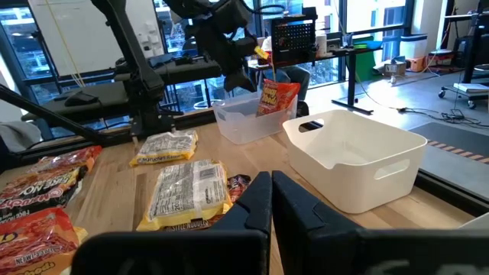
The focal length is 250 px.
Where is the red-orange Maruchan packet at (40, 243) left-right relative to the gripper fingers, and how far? 23.1 cm to the left
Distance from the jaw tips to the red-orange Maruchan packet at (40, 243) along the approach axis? 10.6 cm
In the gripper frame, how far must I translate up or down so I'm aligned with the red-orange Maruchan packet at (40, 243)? 13.8 cm down
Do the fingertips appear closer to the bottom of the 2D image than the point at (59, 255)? no
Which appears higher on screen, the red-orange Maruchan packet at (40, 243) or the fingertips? the fingertips
